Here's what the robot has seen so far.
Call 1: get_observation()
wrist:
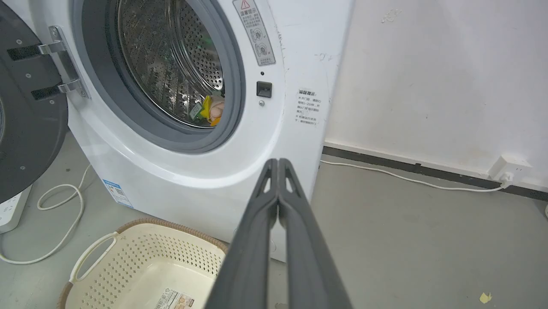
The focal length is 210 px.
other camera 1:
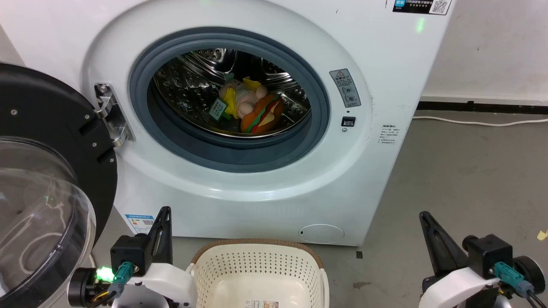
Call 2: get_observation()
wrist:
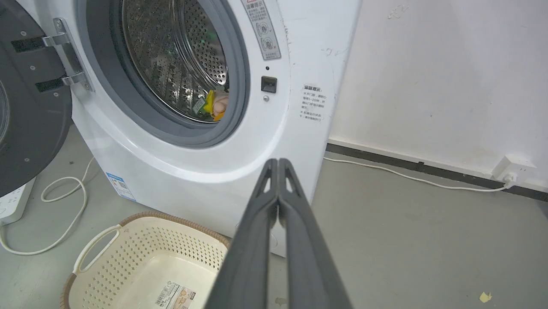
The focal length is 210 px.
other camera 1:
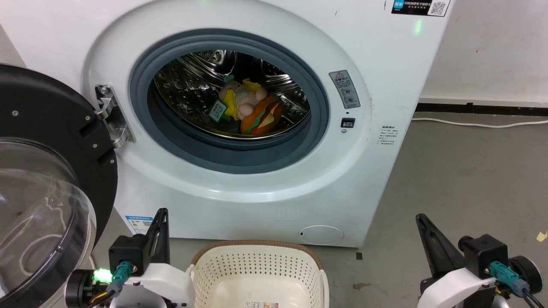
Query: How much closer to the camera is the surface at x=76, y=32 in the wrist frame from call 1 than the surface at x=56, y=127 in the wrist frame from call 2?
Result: 6.7 cm
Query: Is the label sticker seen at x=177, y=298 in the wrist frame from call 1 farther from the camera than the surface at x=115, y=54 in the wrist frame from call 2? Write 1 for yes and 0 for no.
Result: 1
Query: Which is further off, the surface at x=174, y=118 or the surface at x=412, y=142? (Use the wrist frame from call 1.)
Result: the surface at x=412, y=142
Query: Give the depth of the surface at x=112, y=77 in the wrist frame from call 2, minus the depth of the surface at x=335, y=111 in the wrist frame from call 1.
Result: -40.3 cm
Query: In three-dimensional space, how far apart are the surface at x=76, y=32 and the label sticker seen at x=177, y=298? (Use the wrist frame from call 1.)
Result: 58.9 cm
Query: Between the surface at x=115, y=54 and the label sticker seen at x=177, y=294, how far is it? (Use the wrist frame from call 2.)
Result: 55.5 cm
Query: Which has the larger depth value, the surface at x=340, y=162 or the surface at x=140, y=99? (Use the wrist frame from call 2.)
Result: the surface at x=340, y=162
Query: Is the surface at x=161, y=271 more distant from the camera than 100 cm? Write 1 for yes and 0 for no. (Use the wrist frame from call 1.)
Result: 0
